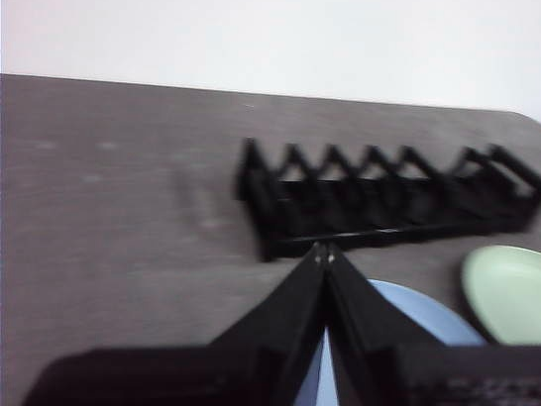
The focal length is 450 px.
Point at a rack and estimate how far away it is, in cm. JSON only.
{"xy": [391, 196], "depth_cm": 54.4}
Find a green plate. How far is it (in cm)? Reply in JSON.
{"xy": [540, 307], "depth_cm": 49.5}
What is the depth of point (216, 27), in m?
0.712
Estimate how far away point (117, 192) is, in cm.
47.9
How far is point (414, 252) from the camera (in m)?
0.523
